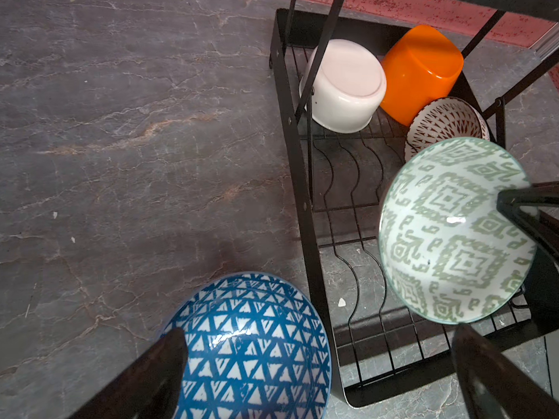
For the part of the dish rack located at 392,351 to be deleted by the crop, which half of the frame should be trimmed off, left or right?
A) left B) right
Answer: B
For someone facing the lens head-on, which arm, right or left, could reach the green-patterned bowl located at 456,254 without crossing their body?
A) right B) left
Answer: B
Is it false that the green-patterned bowl located at 456,254 sits left of the photo's centre?
A) yes B) no
Answer: A
